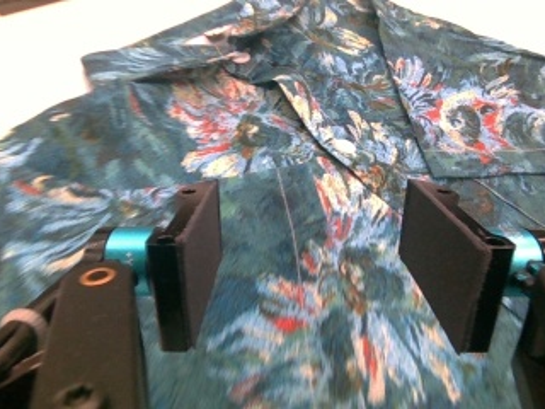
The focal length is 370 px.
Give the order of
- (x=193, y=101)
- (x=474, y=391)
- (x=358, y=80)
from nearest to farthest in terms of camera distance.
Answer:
1. (x=474, y=391)
2. (x=193, y=101)
3. (x=358, y=80)

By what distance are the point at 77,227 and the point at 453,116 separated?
235 mm

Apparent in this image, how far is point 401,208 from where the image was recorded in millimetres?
196

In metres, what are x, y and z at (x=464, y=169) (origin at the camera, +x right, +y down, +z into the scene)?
(0.114, -0.021, 0.218)

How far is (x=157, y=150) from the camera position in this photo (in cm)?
20.8

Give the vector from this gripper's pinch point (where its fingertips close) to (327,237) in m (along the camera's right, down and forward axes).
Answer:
(0.015, 0.009, 0.068)

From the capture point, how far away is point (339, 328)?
0.154m

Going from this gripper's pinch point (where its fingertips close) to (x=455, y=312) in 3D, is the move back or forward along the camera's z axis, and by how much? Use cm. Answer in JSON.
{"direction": "back", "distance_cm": 2.9}

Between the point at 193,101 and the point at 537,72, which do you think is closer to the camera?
the point at 193,101

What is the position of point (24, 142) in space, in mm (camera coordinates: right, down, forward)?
(-126, -32, 189)

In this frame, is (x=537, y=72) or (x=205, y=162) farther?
(x=537, y=72)

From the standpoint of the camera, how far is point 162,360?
0.143 metres

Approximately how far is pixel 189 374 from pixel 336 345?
59 mm

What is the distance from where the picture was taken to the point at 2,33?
261mm

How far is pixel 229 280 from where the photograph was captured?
0.164 m

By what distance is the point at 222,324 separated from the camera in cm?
15.2

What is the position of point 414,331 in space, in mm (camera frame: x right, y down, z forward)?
(61, 54, 157)

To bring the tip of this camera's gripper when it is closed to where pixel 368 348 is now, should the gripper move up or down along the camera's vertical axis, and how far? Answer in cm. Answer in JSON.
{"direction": "down", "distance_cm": 5.1}

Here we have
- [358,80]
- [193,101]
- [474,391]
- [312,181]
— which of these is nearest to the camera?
[474,391]

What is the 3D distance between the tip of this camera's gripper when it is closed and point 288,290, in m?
0.059

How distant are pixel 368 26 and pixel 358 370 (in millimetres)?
267

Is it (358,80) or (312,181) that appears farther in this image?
(358,80)

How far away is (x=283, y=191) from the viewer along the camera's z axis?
195mm

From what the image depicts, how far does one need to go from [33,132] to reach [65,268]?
0.280 ft

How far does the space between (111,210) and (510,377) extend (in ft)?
0.629

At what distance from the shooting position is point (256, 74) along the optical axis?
249 mm

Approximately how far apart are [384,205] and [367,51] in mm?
148
